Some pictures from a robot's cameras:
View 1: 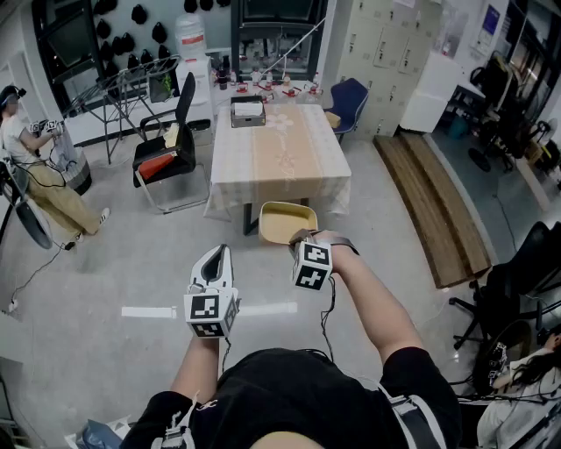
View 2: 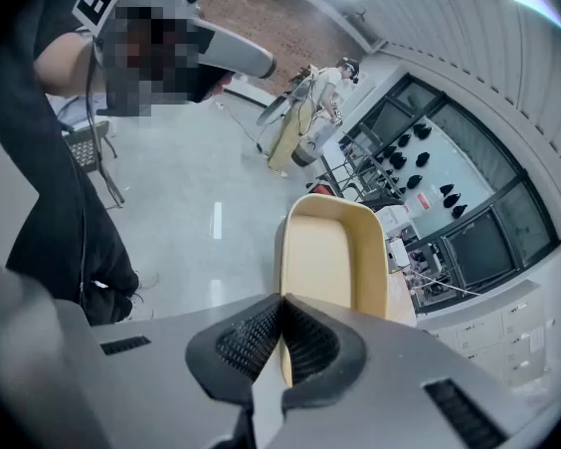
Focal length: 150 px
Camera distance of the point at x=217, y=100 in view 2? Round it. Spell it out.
two hundred fifty-five centimetres
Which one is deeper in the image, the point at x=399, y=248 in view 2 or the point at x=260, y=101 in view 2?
the point at x=260, y=101 in view 2
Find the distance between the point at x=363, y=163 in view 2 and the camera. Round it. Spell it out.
two hundred ninety-four centimetres
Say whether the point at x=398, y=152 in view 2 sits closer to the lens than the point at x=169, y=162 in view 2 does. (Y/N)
N
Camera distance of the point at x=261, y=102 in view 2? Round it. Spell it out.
three hundred forty centimetres
